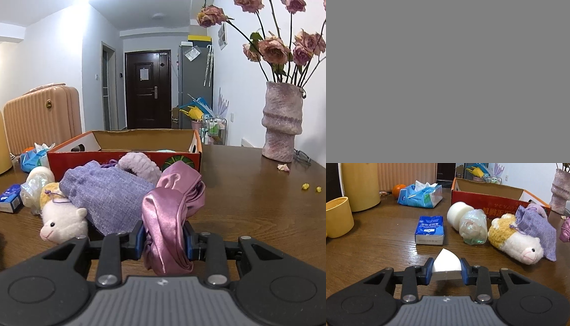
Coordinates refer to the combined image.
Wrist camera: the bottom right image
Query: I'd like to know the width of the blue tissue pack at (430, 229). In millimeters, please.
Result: My estimate is 53 millimeters.
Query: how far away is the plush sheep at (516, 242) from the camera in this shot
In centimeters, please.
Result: About 19.5 centimeters.
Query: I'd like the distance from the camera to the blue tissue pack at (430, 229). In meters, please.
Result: It's roughly 0.236 meters from the lens.
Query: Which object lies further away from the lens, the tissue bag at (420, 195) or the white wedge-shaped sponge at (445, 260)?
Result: The tissue bag, it's more distant.
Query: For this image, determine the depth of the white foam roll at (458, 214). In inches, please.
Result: It's 10.0 inches away.
